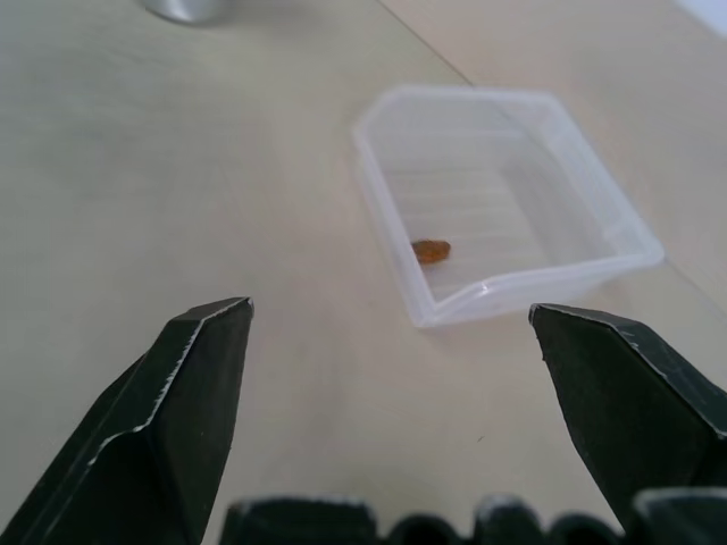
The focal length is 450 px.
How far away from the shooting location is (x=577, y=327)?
0.084 m

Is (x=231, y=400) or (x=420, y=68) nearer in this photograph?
(x=231, y=400)

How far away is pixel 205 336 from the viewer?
0.074 metres

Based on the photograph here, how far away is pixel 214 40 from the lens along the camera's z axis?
28.5 centimetres

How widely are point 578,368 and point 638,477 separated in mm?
20

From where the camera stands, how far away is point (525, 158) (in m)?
0.296

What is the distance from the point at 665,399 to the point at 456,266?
18.2cm

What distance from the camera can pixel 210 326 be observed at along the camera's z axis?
0.251ft

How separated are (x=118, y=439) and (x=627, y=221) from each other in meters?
0.282

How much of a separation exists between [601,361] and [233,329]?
0.068m

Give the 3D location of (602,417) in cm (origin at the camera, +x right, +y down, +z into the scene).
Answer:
(4.3, 2.6, 7.6)

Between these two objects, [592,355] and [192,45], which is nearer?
[592,355]

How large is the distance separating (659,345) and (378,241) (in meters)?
0.176

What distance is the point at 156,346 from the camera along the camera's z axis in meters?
0.069

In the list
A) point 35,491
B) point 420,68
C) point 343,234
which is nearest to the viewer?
point 35,491

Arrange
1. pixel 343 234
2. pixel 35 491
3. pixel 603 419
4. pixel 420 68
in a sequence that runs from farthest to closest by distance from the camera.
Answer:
pixel 420 68 > pixel 343 234 > pixel 603 419 > pixel 35 491

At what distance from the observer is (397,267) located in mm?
226

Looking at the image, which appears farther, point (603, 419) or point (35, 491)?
point (603, 419)

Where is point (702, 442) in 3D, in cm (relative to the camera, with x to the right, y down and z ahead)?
(4.6, 2.3, 5.8)

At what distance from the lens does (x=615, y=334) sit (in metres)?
0.073

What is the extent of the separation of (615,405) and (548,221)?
0.237m

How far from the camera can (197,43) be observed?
27.8cm

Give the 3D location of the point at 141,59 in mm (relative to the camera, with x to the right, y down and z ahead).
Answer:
(-123, -120, 256)
